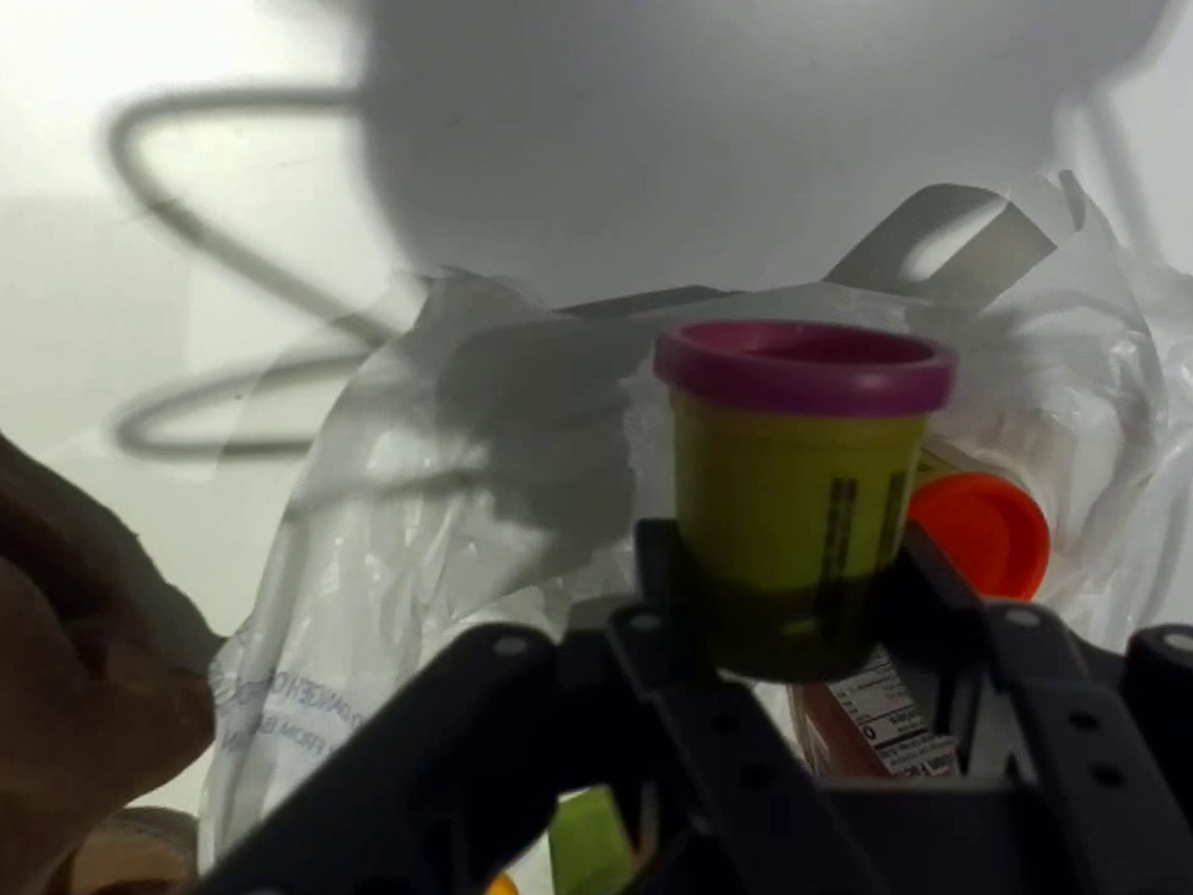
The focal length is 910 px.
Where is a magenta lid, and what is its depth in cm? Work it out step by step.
Location: (795, 368)
Opposite edges: (654, 357), (952, 380)
Span in pixels = √((952 - 654)² + (380 - 357)²) = 299 px
Actual span ≈ 4.7 cm
Distance from the camera = focal length × actual span / span in pixels = 910 × 4.7 / 299 = 14.3 cm
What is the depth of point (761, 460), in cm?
13.9
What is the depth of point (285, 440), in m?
0.253
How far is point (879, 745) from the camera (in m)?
0.265
